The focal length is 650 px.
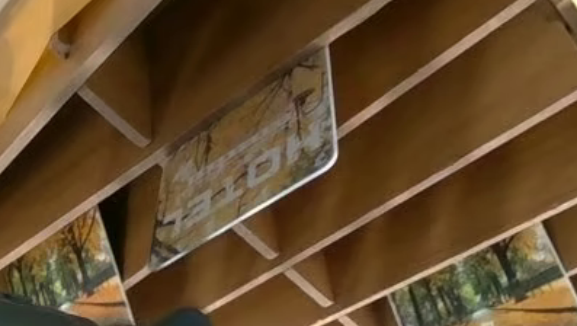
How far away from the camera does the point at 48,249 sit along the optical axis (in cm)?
21.2

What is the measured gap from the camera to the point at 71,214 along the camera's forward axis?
196mm

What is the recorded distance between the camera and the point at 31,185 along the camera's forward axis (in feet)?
0.703

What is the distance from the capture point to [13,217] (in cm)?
21.3

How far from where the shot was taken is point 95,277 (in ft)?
0.660
